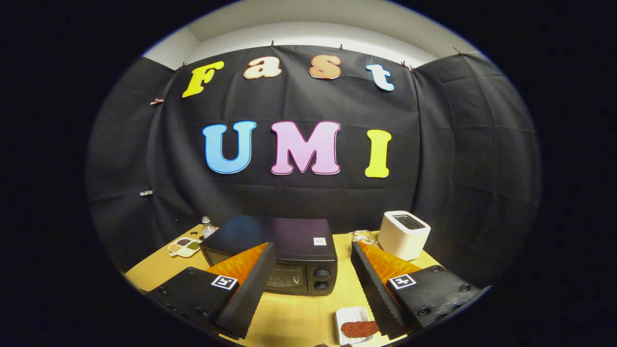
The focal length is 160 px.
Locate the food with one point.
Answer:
[359, 328]

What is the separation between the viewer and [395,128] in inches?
32.50

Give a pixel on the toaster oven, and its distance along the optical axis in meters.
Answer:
(284, 255), 0.282 meters

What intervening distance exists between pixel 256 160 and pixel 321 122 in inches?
16.27

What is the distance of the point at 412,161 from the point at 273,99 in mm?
941

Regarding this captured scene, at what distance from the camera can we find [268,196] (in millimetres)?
813

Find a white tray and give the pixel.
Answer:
(343, 315)

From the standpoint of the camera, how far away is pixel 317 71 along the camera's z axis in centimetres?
72.5

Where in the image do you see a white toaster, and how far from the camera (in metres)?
[404, 233], 0.395 metres

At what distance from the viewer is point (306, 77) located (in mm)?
728

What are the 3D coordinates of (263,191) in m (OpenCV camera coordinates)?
(-0.263, 0.068, 0.807)

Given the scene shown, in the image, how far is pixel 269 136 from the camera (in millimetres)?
773

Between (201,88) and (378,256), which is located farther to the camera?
(201,88)

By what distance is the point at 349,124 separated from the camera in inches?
31.34

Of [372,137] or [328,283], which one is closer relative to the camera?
[328,283]

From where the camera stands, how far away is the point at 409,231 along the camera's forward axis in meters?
0.39

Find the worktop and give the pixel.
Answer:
[289,313]

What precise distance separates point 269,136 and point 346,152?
0.42 m

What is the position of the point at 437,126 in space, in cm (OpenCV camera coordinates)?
(85.1, -42.3, 76.6)

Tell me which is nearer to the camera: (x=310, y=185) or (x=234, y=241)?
(x=234, y=241)

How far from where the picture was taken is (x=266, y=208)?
2.689 feet

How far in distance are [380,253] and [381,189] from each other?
32.58 inches
